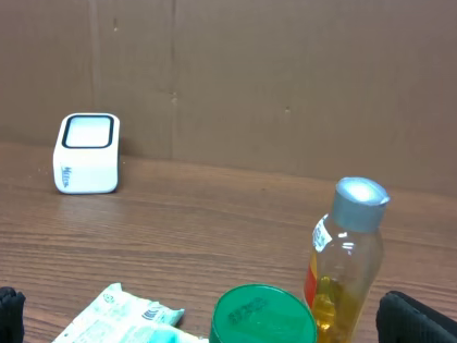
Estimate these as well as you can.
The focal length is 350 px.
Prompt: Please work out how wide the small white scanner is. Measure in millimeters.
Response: 89

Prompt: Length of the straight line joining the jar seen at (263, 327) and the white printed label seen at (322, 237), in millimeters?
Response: 68

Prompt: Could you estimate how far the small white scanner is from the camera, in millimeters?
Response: 500

